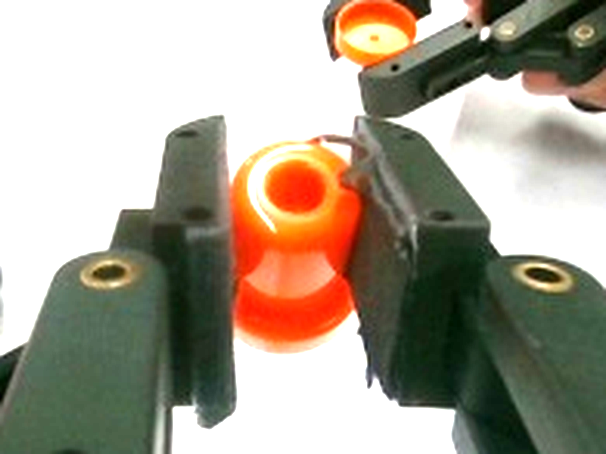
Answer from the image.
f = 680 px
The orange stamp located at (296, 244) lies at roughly 0.094 m from the camera.
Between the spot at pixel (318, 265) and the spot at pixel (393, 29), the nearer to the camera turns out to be the spot at pixel (318, 265).
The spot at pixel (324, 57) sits 0.328 m from the camera.
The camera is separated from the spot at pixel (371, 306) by 0.090 m.
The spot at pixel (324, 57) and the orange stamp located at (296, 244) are 0.249 m apart.
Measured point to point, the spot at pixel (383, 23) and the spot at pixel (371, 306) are 0.165 m apart.
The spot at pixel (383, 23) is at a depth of 0.234 m.
